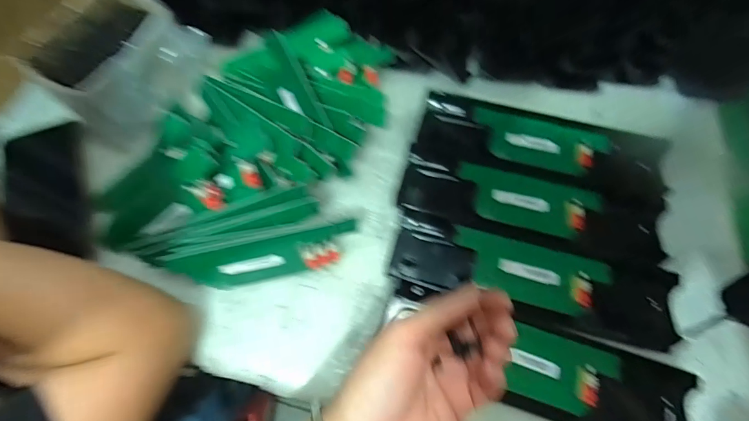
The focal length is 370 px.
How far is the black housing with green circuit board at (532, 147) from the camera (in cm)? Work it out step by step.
Endpoints: (430, 116), (658, 166)
True span ≈ 23.1 cm
Apparent span = √((658 - 430)² + (166 - 116)²) = 233 px
Depth = focal length · true span / apparent span = 370 · 23.1 / 233 = 36.7 cm
